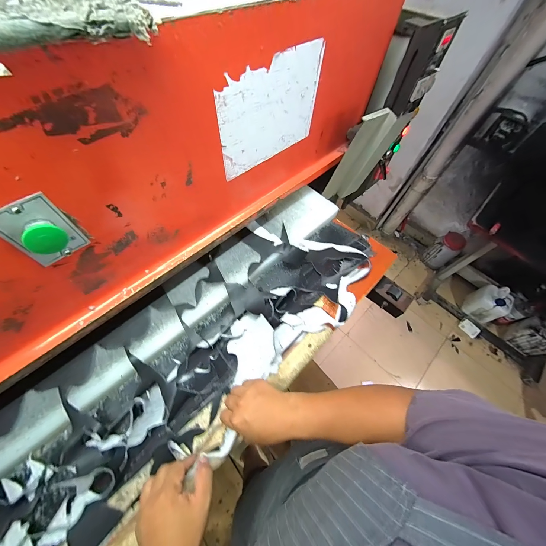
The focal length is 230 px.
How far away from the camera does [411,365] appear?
1.46 metres

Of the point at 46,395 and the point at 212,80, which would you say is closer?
the point at 212,80

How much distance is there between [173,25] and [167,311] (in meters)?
0.44

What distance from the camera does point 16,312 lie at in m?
0.32

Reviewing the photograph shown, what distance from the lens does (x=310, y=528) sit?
205mm

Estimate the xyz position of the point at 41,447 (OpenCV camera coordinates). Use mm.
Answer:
(-389, 293, 389)

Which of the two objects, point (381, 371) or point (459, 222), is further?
point (459, 222)

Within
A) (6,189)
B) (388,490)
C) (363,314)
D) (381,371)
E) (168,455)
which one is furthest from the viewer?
(363,314)

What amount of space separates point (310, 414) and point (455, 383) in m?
1.57

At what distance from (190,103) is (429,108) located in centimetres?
149.7

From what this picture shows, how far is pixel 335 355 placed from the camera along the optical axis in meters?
1.43

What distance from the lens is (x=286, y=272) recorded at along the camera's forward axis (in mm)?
603

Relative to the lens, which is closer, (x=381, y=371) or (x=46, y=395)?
(x=46, y=395)

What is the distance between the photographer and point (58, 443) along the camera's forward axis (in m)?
0.40

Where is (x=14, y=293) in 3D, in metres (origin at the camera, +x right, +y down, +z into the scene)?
(-0.342, 0.027, 0.306)

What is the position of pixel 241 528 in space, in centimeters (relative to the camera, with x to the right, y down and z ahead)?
(-7.3, 60.3, 54.7)

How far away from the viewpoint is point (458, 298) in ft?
5.67

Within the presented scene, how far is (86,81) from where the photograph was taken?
226mm

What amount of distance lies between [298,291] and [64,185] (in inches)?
17.17

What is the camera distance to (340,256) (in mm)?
607

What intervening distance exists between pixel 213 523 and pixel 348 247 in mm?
1204

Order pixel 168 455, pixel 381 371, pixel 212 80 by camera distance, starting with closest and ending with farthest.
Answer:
1. pixel 212 80
2. pixel 168 455
3. pixel 381 371

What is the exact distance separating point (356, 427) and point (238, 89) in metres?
0.51
